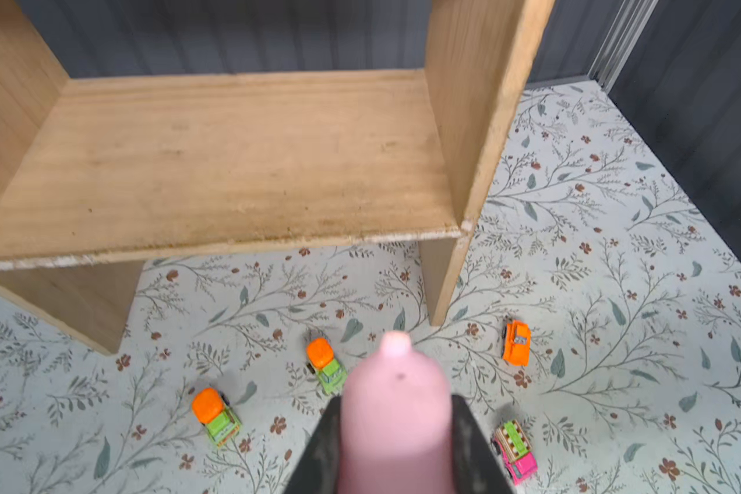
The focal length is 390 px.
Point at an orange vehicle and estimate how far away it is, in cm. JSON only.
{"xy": [517, 334], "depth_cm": 45.8}
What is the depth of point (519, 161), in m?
0.653
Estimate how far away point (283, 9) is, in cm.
56.9
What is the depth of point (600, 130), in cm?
70.0
